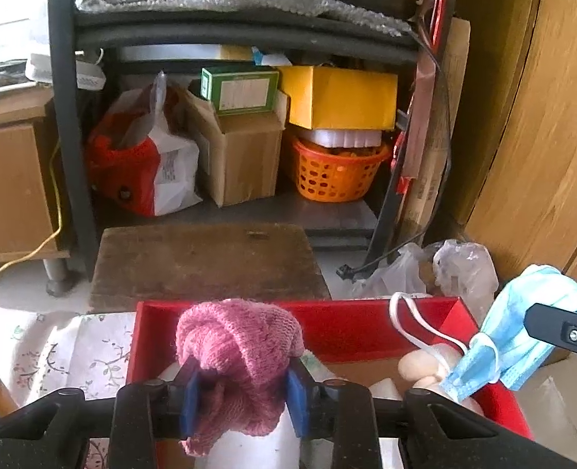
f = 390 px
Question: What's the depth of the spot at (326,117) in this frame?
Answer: 25.8 in

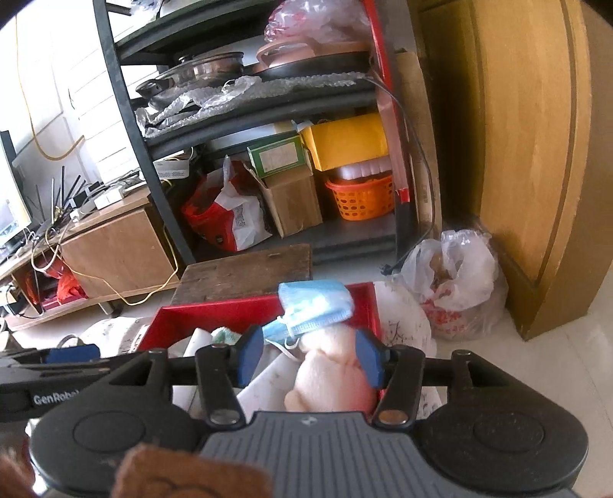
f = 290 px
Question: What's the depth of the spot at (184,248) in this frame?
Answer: 27.1 in

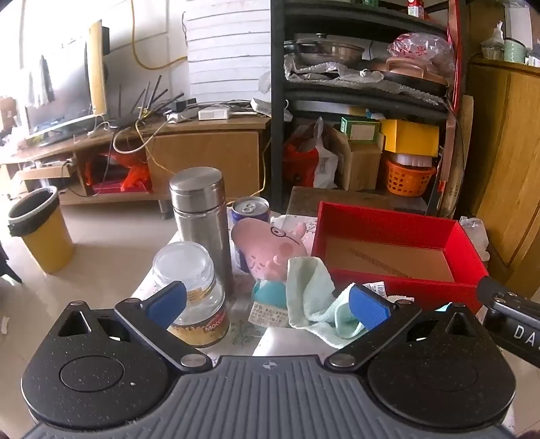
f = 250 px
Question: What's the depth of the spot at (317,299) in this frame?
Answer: 10.7 in

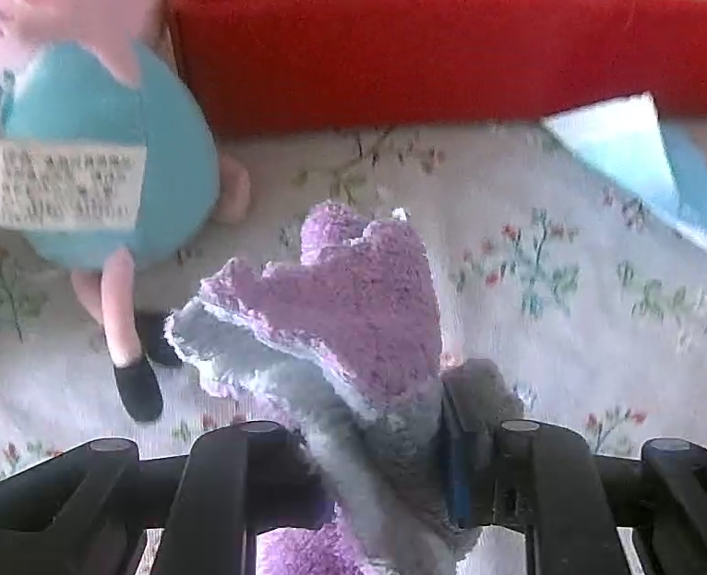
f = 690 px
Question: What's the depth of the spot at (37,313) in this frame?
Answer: 9.4 in

